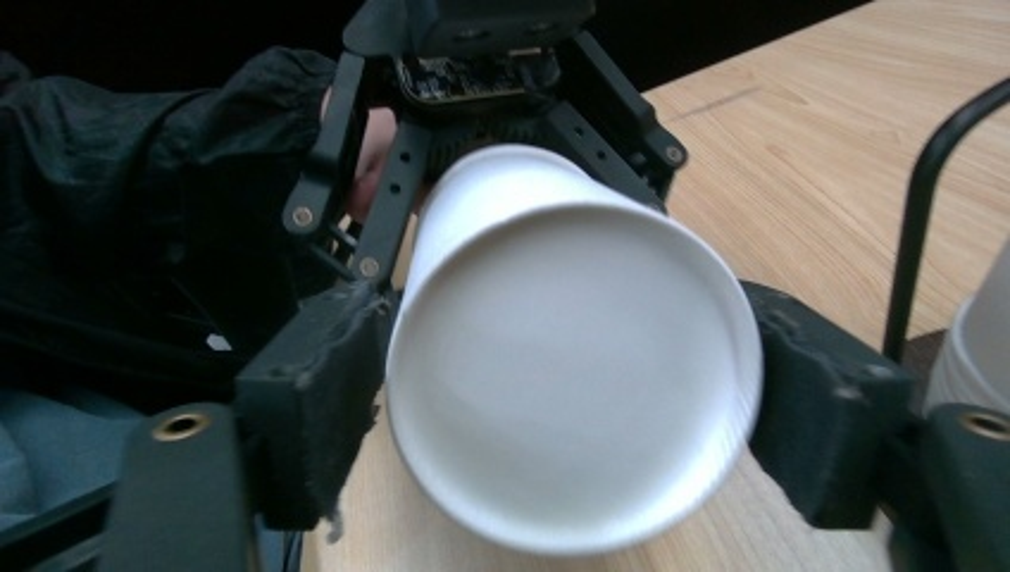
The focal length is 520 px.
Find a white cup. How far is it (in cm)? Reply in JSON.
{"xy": [572, 365], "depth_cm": 7.4}
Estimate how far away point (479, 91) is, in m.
0.16
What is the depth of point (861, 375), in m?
0.06
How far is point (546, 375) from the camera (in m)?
0.07
